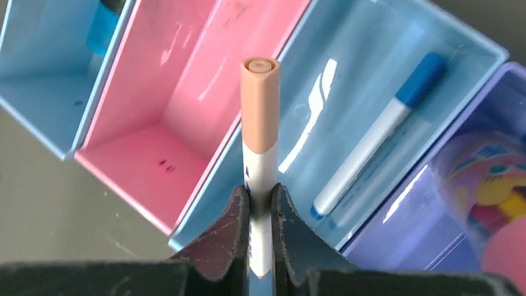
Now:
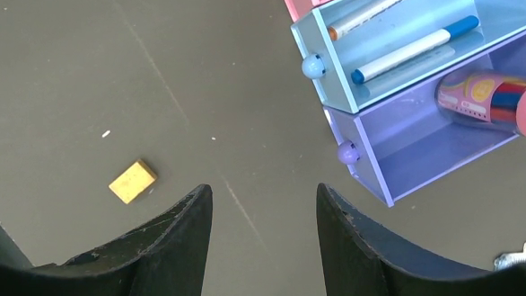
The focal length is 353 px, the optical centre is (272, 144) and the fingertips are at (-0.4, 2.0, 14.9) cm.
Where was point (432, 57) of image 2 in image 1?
[400, 141]
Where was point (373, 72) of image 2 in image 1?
[331, 200]
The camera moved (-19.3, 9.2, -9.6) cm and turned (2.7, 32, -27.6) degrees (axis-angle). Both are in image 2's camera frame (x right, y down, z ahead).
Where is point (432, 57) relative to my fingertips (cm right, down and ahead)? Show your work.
In image 1: (400, 141)
Lens distortion: small
Without the rotation = (400, 141) rotated by (-2.7, -32, 27.6) degrees = (187, 168)
Shift in x = 187 - 432 = -245 px
Pixels from centre = 187 - 272 = -85 px
Depth = (focal length * move right - pixels from centre * move ahead) / shift = (353 * (-19.3) - (-85) * (-9.6)) / (-245) = (-6812.9 - 816) / (-245) = -7628.9 / (-245) = 31.1 cm
Right of the camera = (x - centre x) * depth / focal length = (432 - 272) * 31.1 / 353 = 14.1 cm
Down from the camera = (y - centre y) * depth / focal length = (57 - 144) * 31.1 / 353 = -7.7 cm
From the fingertips = (right, down, depth) - fingertips = (14.1, -7.7, 31.1) - (-0.4, 2.0, 14.9) = (14.5, -9.7, 16.2) cm
Between the fingers? no
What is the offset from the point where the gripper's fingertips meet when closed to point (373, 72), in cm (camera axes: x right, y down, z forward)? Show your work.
In image 1: (331, 200)
Lens distortion: small
Without the rotation = (331, 200) rotated by (-2.7, -32, 27.6) degrees = (91, 195)
Shift in x = 91 - 373 = -282 px
Pixels from centre = 91 - 272 = -181 px
Depth = (focal length * move right - pixels from centre * move ahead) / shift = (353 * (-19.3) - (-181) * (-9.6)) / (-282) = (-6812.9 - 1737.6) / (-282) = -8550.5 / (-282) = 30.3 cm
Right of the camera = (x - centre x) * depth / focal length = (373 - 272) * 30.3 / 353 = 8.7 cm
Down from the camera = (y - centre y) * depth / focal length = (72 - 144) * 30.3 / 353 = -6.2 cm
From the fingertips = (right, down, depth) - fingertips = (8.7, -6.2, 30.3) - (-0.4, 2.0, 14.9) = (9.1, -8.2, 15.4) cm
Between the fingers? no
